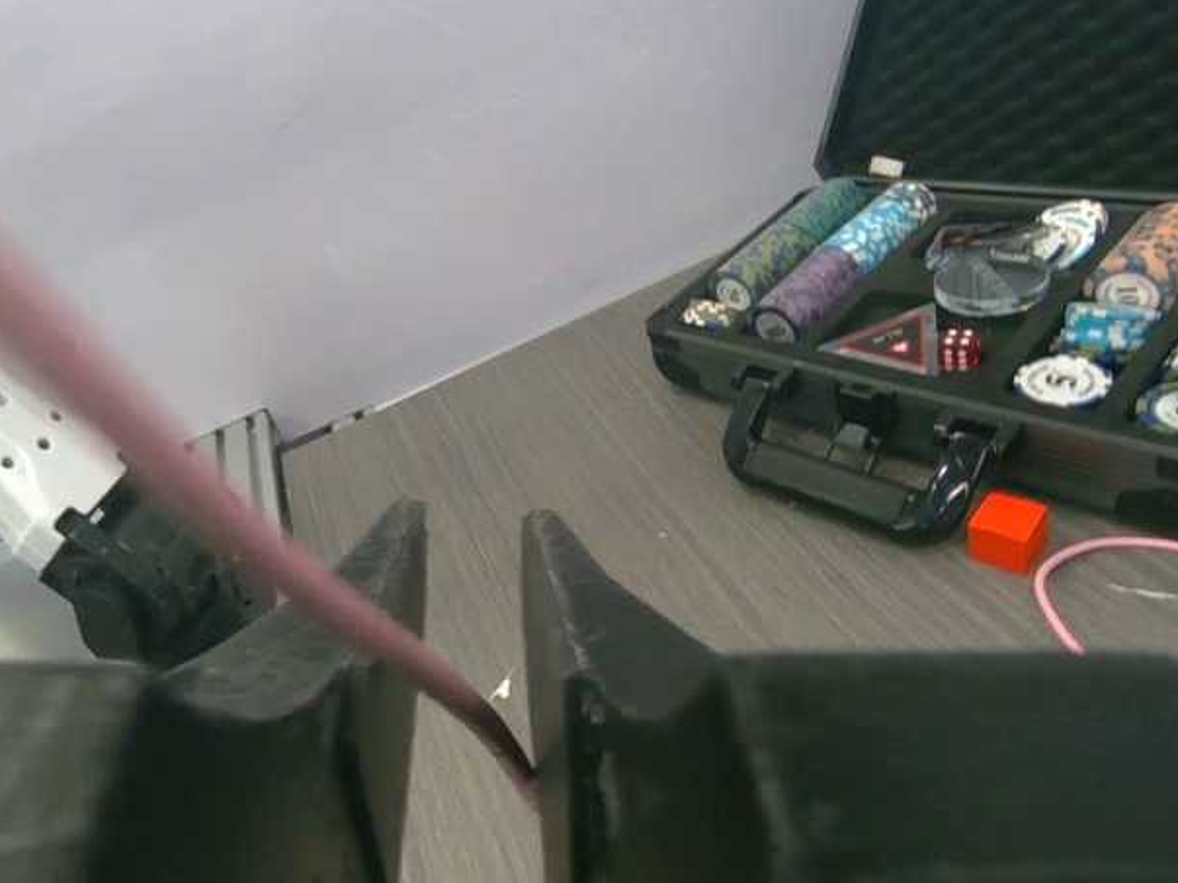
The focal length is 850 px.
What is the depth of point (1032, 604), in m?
0.374
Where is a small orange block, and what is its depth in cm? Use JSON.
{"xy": [1010, 520], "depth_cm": 38.3}
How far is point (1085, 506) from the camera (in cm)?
40.3
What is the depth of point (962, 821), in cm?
3.1
